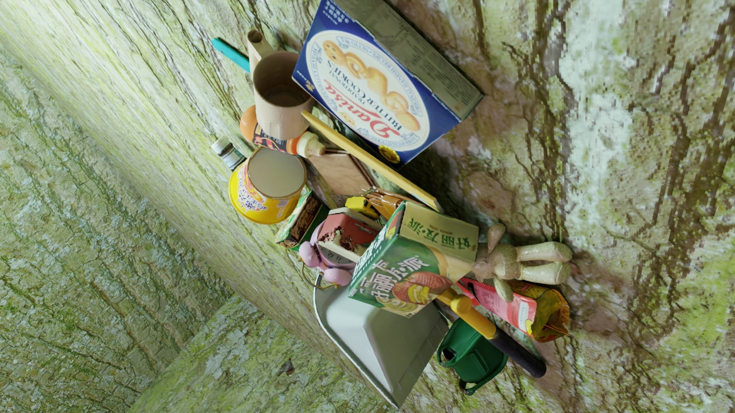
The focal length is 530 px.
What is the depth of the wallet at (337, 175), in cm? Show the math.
Opposite edges: (326, 150), (360, 193)
Physical size ~ 9.2 cm
Size in the image = sqrt((360 - 326)**2 + (193 - 150)**2) = 55 px
Distance = focal length * physical size / size in the image = 530 * 9.2 / 55 = 88.7 cm
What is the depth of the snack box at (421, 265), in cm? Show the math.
Opposite edges: (434, 211), (395, 313)
Physical size ~ 16.2 cm
Size in the image = sqrt((434 - 395)**2 + (313 - 211)**2) = 109 px
Distance = focal length * physical size / size in the image = 530 * 16.2 / 109 = 78.8 cm
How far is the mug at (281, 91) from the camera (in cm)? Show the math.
Opposite edges: (258, 31), (274, 138)
Physical size ~ 14.9 cm
Size in the image = sqrt((274 - 258)**2 + (138 - 31)**2) = 108 px
Distance = focal length * physical size / size in the image = 530 * 14.9 / 108 = 73.1 cm
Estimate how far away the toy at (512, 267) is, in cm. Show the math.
Opposite edges: (477, 249), (568, 278)
Physical size ~ 12.3 cm
Size in the image = sqrt((568 - 477)**2 + (278 - 249)**2) = 96 px
Distance = focal length * physical size / size in the image = 530 * 12.3 / 96 = 67.9 cm
